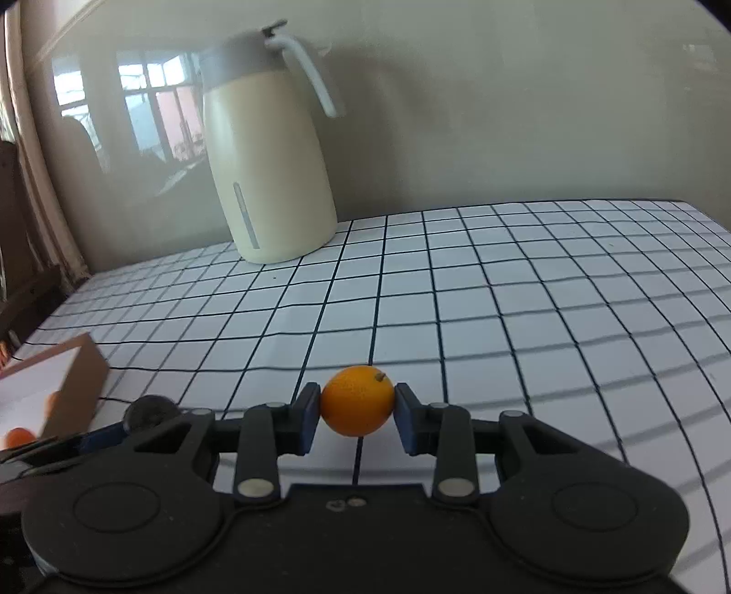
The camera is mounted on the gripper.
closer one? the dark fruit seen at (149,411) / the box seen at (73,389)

dark fruit

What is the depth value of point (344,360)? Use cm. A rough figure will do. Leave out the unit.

23

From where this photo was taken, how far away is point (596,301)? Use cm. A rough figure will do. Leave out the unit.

22

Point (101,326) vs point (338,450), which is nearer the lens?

point (338,450)

